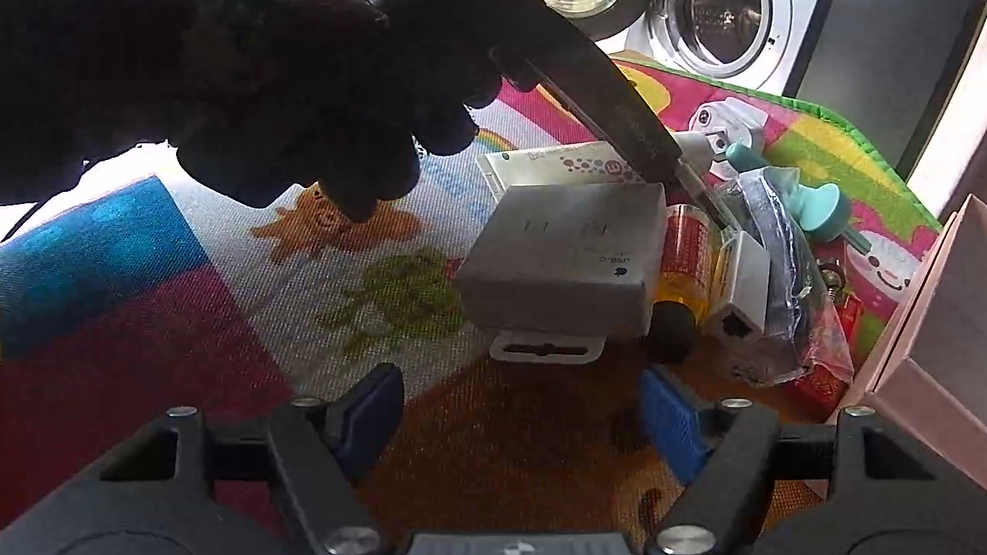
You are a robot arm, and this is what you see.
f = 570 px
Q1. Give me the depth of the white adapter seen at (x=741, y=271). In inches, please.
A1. 8.9 inches

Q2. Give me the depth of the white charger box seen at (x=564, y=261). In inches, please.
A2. 7.2 inches

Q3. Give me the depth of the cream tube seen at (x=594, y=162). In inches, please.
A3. 9.4 inches

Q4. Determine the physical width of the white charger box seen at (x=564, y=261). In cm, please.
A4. 6.4 centimetres

